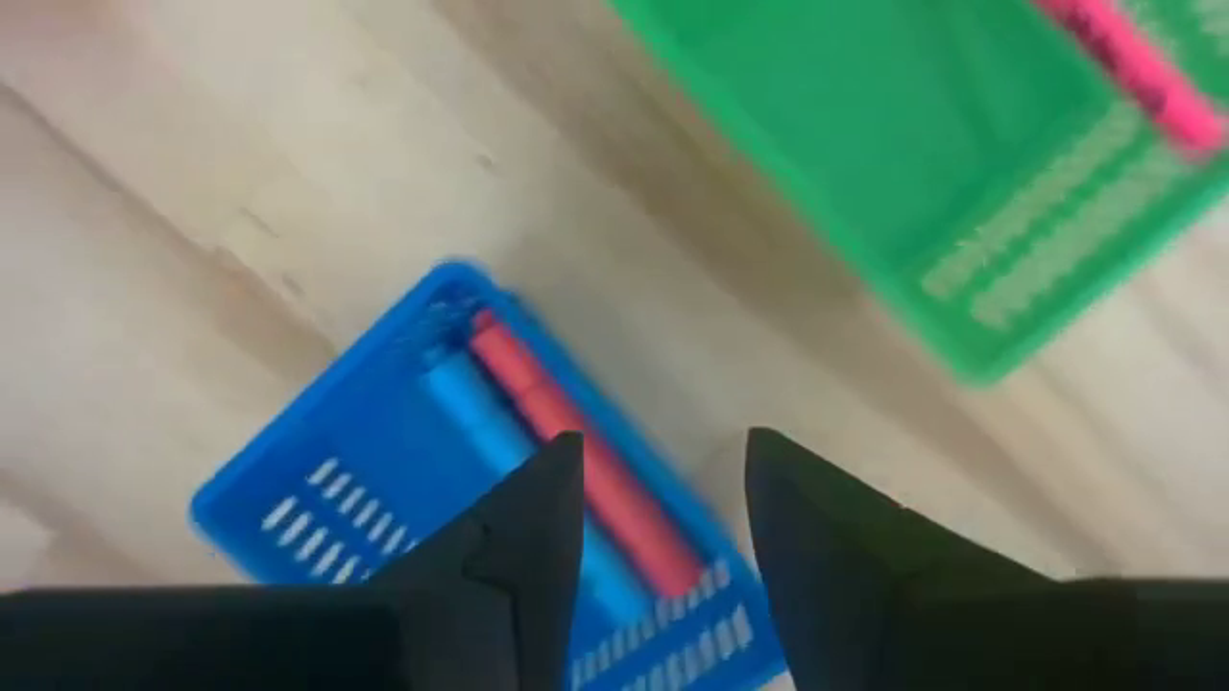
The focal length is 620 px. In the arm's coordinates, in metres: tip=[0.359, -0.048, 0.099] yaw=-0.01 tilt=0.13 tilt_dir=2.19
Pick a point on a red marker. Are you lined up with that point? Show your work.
Red marker: pixel (617, 494)
Where the gripper would land: (662, 321)
Error right in the picture ≈ -0.014 m
Error up in the picture ≈ -0.056 m
Picture right, in the arm's axes = (cos(yaw), sin(yaw)) = (cos(-0.01), sin(-0.01)) = (1.000, -0.010)
Picture up, in the arm's axes = (-sin(yaw), cos(yaw)) = (0.010, 1.000)
Move = error right * picture right + error up * picture up = -0.014 * (1.000, -0.010) + (-0.056) * (0.010, 1.000) = (-0.015, -0.056) m
Target = tip + move = (0.359, -0.048) + (-0.015, -0.056) = (0.344, -0.104) m
Distance to move = sqrt((-0.015)^2 + (-0.056)^2) = 0.058 m
Lined up (within 0.02 m)? 0.058 >= 0.02, so no
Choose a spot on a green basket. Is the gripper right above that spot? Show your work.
Green basket: pixel (903, 173)
Where the gripper would land: (662, 321)
Error right in the picture ≈ 0.076 m
Error up in the picture ≈ 0.051 m
Picture right, in the arm's axes = (cos(yaw), sin(yaw)) = (cos(-0.01), sin(-0.01)) = (1.000, -0.010)
Picture up, in the arm's axes = (-sin(yaw), cos(yaw)) = (0.010, 1.000)
Move = error right * picture right + error up * picture up = 0.076 * (1.000, -0.010) + 0.051 * (0.010, 1.000) = (0.077, 0.050) m
Target = tip + move = (0.359, -0.048) + (0.077, 0.050) = (0.436, 0.002) m
Distance to move = sqrt(0.077^2 + 0.050^2) = 0.092 m
Lined up (within 0.02 m)? 0.092 >= 0.02, so no
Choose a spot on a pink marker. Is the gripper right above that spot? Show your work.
Pink marker: pixel (1133, 70)
Where the gripper would land: (662, 321)
Error right in the picture ≈ 0.113 m
Error up in the picture ≈ 0.074 m
Picture right, in the arm's axes = (cos(yaw), sin(yaw)) = (cos(-0.01), sin(-0.01)) = (1.000, -0.010)
Picture up, in the arm's axes = (-sin(yaw), cos(yaw)) = (0.010, 1.000)
Move = error right * picture right + error up * picture up = 0.113 * (1.000, -0.010) + 0.074 * (0.010, 1.000) = (0.114, 0.073) m
Target = tip + move = (0.359, -0.048) + (0.114, 0.073) = (0.473, 0.025) m
Distance to move = sqrt(0.114^2 + 0.073^2) = 0.135 m
Lined up (within 0.02 m)? 0.135 >= 0.02, so no
